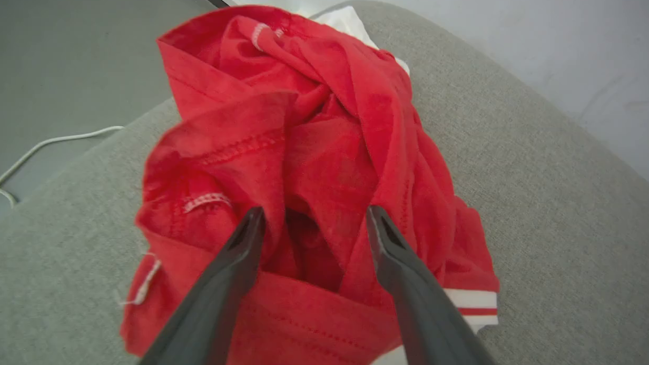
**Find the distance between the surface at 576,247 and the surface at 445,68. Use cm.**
19.6 cm

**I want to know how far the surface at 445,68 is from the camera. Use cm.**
26.7 cm

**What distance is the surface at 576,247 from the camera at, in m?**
0.187 m

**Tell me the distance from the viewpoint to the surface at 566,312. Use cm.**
16.1 cm

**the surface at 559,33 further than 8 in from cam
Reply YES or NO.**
YES

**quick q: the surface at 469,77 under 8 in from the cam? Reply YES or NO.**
NO

